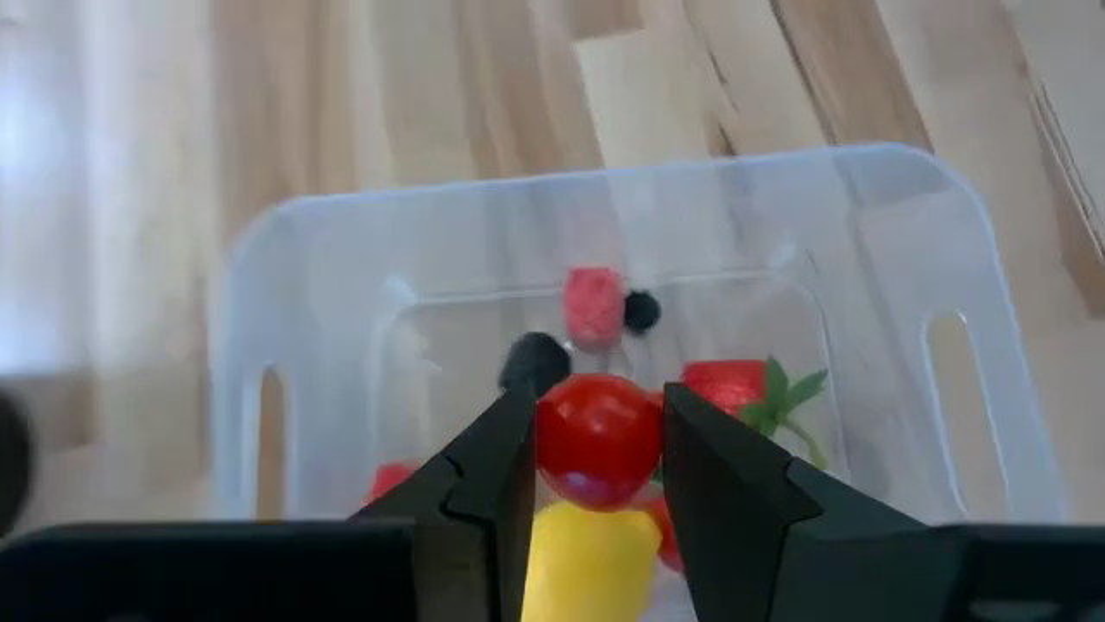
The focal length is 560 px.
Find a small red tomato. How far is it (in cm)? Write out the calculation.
Pixel: (598, 439)
Opposite edges: (599, 374), (599, 508)
Size in pixels = 508 - 374 = 134 px
Real size ≈ 2.4 cm
Depth = focal length * real size / size in pixels = 560 * 2.4 / 134 = 10.0 cm
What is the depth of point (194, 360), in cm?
21.5
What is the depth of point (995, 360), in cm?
19.8
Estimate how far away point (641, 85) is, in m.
0.228
